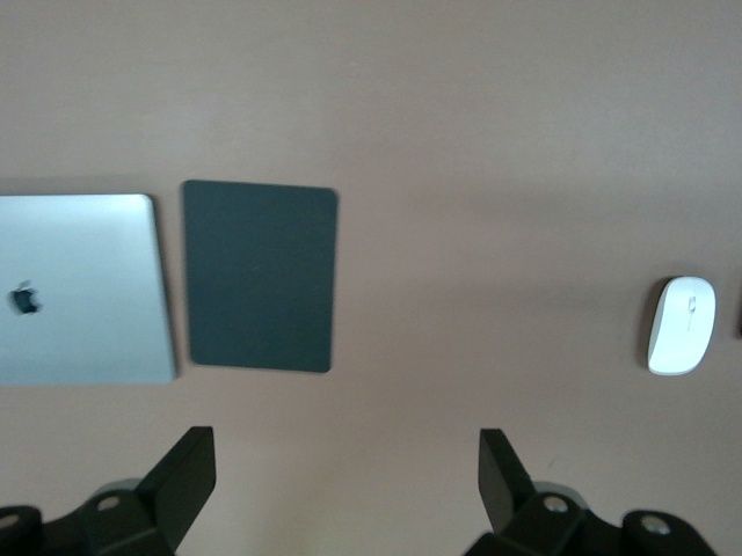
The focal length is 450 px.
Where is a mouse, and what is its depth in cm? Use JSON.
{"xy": [681, 326], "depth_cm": 47.6}
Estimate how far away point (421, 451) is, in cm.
54.1
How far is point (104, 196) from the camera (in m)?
0.45
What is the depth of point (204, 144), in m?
0.45
